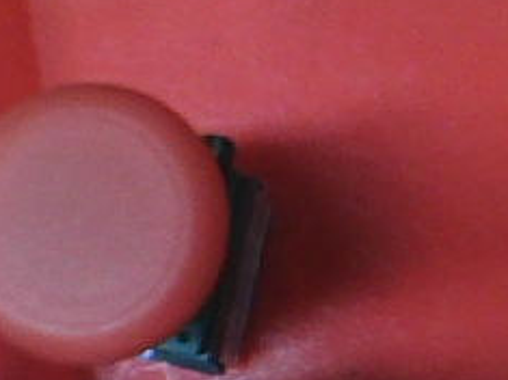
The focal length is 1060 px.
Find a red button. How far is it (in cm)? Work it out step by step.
Location: (91, 191)
Edges: (92, 87), (92, 361)
Size in pixels = 361 - 87 = 274 px
True size ~ 3.7 cm
Depth = focal length * true size / size in pixels = 1060 * 3.7 / 274 = 14.3 cm
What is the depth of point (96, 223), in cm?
14.2
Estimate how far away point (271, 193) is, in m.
0.215
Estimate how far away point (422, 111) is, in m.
0.210
